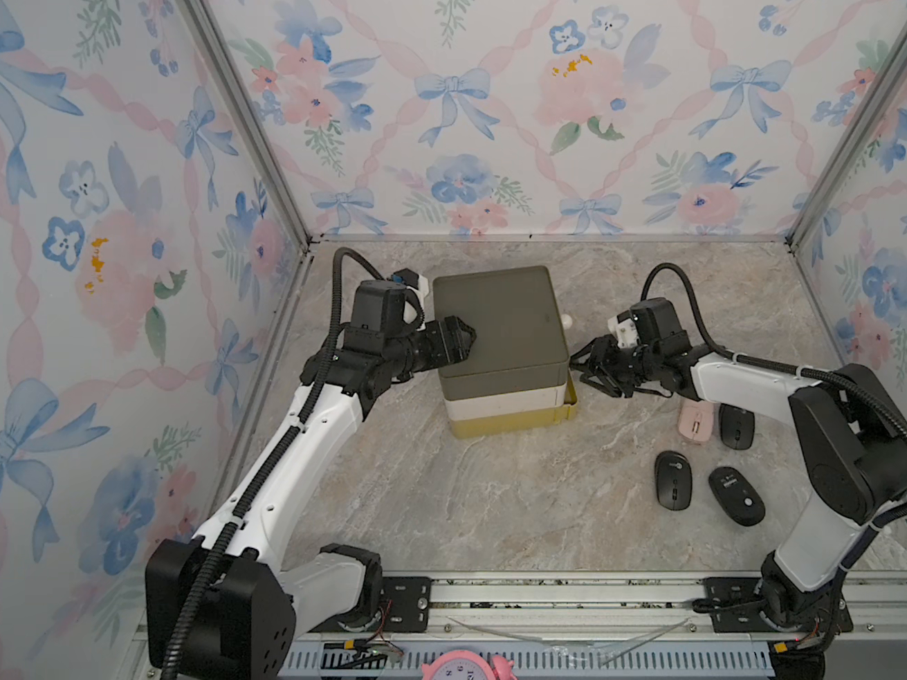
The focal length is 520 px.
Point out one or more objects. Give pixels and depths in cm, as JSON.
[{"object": "three-drawer storage cabinet", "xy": [515, 373], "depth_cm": 77.3}]
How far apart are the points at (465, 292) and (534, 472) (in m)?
0.33
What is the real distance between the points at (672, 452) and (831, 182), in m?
0.68
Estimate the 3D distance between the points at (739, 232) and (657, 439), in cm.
61.3
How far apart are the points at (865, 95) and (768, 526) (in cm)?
81.0
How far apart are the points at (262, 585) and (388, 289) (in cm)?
33.0
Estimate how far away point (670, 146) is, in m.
1.08
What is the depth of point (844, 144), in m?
1.05
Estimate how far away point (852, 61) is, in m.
0.94
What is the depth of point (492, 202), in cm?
119.9
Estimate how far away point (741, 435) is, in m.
0.91
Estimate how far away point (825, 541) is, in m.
0.57
